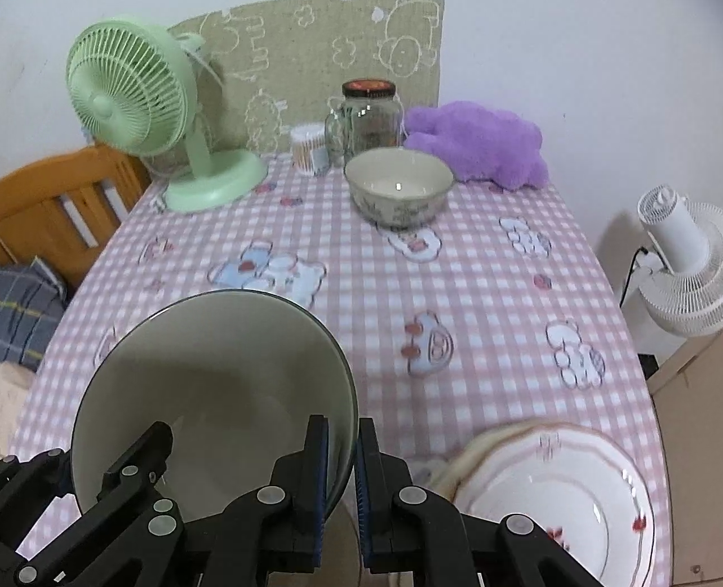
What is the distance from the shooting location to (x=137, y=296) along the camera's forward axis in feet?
1.18

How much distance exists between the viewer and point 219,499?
5.20 inches

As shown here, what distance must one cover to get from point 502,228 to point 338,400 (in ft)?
1.25

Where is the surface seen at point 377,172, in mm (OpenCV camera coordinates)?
(21, -153, 421)

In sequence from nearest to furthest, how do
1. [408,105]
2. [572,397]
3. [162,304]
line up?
[572,397], [162,304], [408,105]

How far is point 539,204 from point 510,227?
0.333ft

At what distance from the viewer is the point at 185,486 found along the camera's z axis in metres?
0.13

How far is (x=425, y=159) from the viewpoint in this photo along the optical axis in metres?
0.41

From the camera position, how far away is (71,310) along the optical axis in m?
0.35

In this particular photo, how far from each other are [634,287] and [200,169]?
0.81 meters

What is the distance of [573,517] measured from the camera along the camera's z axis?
176mm

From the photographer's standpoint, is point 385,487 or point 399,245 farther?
point 399,245

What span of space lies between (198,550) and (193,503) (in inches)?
3.85

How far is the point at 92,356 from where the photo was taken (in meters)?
0.30

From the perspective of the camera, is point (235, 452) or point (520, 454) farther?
point (520, 454)

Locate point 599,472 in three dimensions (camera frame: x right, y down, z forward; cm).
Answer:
(17.6, 12.0, 18.2)

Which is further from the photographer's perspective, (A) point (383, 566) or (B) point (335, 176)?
(B) point (335, 176)

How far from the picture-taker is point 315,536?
0.06 m

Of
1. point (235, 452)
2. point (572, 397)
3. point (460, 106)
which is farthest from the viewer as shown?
point (460, 106)

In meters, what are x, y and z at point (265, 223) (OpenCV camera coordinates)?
(-0.123, -0.093, 0.434)

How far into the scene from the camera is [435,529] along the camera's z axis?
60 millimetres

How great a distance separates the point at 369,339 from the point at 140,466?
0.758ft

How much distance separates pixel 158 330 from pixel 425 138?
0.47 meters
